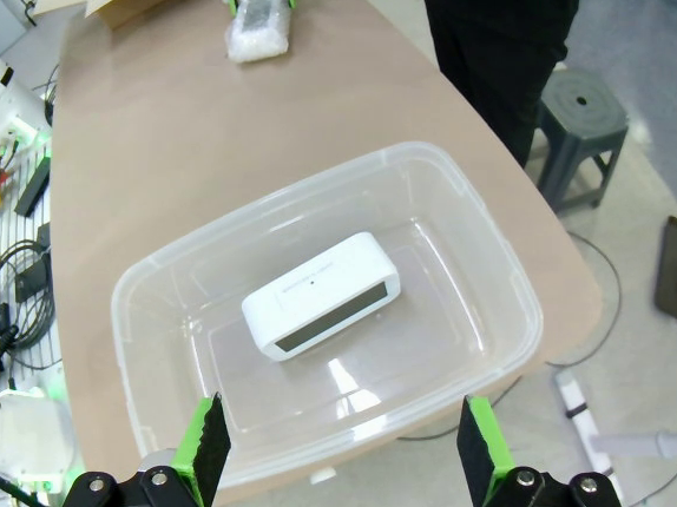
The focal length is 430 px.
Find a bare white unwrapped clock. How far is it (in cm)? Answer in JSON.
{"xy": [320, 295], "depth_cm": 35.2}
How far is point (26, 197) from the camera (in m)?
0.802
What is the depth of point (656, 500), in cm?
93.0
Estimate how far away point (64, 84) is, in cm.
71.4
